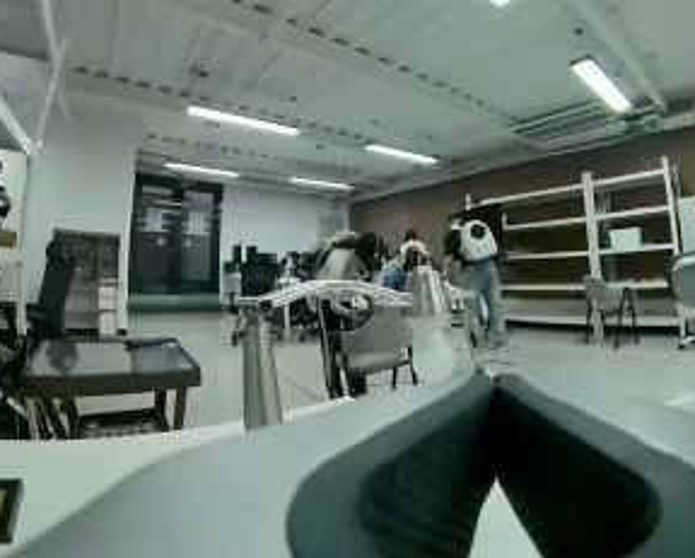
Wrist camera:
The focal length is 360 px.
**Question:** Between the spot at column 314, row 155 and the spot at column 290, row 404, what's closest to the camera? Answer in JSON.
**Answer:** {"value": "spot at column 290, row 404"}

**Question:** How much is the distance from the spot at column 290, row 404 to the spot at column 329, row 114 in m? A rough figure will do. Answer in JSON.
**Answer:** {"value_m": 3.4}

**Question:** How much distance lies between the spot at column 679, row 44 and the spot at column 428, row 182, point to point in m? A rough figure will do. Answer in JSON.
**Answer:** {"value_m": 3.9}

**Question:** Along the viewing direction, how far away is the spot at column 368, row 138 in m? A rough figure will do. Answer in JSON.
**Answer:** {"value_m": 5.1}

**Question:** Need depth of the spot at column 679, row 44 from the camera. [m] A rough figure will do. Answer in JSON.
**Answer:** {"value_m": 1.8}

